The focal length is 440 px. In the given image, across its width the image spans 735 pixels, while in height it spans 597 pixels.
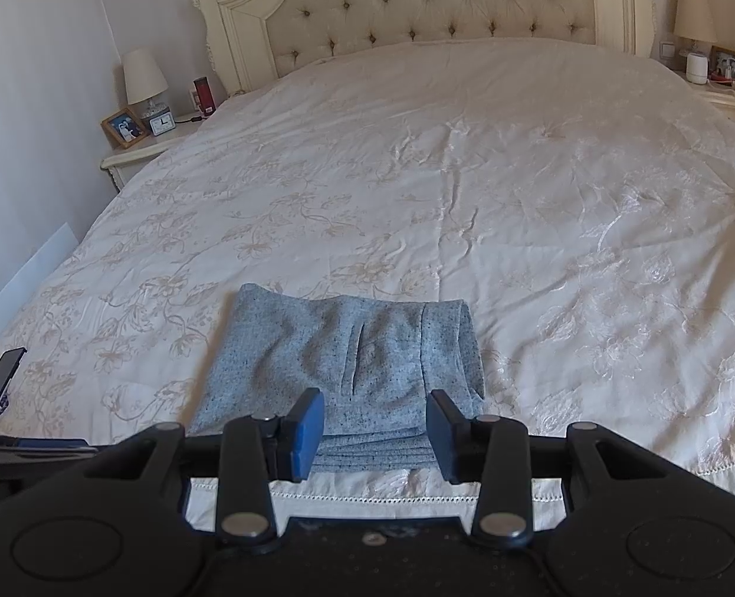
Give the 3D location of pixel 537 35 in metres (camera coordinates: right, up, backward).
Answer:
(0.678, 1.055, -1.453)

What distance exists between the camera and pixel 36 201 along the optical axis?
4.615ft

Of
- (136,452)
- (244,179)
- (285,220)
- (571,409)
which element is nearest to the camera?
(136,452)

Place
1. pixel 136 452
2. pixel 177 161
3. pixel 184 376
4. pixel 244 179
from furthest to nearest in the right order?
pixel 177 161
pixel 244 179
pixel 184 376
pixel 136 452

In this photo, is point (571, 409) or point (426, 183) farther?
point (426, 183)

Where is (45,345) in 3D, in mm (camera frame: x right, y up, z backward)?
(-587, -85, -646)

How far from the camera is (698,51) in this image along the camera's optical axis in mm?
1293

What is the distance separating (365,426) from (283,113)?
3.918 ft

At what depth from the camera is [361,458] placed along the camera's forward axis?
40.9 centimetres

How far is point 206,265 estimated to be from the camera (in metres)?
0.727

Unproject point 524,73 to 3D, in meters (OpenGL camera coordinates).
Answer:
(0.479, 0.690, -1.170)

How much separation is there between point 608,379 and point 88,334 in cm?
76.8

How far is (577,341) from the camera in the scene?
0.470m

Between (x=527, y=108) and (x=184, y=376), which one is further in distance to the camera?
(x=527, y=108)

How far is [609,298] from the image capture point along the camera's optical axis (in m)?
0.507

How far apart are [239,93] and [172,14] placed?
1.819ft

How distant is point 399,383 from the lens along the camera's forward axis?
16.46 inches

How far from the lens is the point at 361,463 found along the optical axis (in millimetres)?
410

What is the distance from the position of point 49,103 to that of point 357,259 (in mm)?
1731

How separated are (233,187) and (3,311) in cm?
113.4

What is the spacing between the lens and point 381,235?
69.6 centimetres

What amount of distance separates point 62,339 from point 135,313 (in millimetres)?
167

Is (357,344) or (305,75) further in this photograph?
(305,75)
